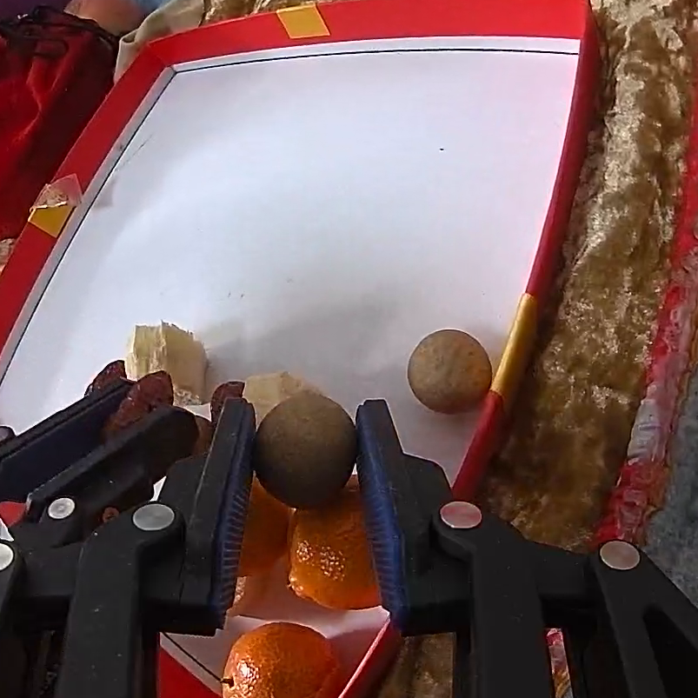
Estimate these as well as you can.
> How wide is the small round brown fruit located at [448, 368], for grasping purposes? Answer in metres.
~0.022 metres
